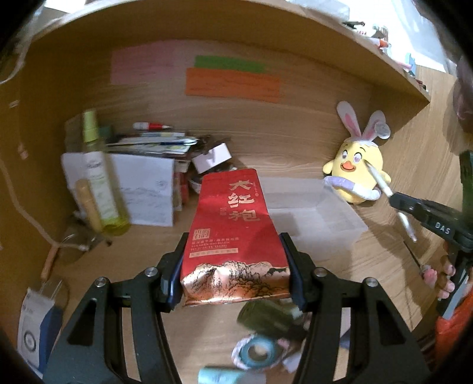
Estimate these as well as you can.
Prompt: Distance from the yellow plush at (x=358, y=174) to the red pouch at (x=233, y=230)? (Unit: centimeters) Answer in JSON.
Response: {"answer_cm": 41.1}

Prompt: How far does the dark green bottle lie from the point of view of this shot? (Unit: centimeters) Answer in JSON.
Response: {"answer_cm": 16.8}

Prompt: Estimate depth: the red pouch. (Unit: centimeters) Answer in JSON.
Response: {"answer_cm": 10.3}

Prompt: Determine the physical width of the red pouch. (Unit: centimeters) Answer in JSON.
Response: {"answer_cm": 5.1}

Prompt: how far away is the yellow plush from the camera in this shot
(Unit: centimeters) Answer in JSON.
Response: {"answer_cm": 37.5}

